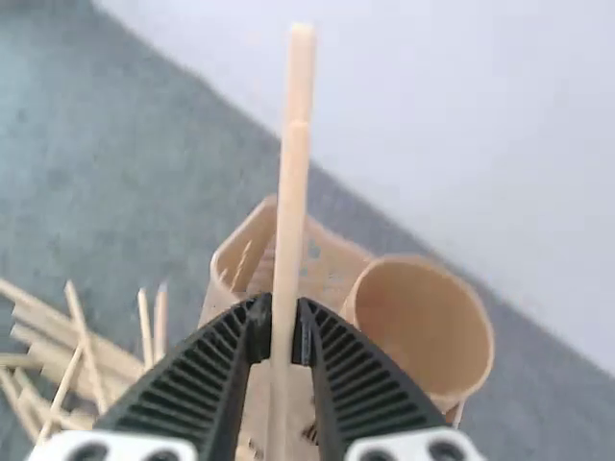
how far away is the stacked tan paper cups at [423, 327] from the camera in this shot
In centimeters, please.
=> 26 centimeters
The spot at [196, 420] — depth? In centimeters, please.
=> 8 centimeters
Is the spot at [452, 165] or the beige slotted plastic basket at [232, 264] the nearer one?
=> the beige slotted plastic basket at [232, 264]
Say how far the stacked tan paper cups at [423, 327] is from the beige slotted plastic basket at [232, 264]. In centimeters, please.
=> 12 centimeters
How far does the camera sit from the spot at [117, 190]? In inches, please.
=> 16 inches
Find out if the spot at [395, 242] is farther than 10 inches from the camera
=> yep
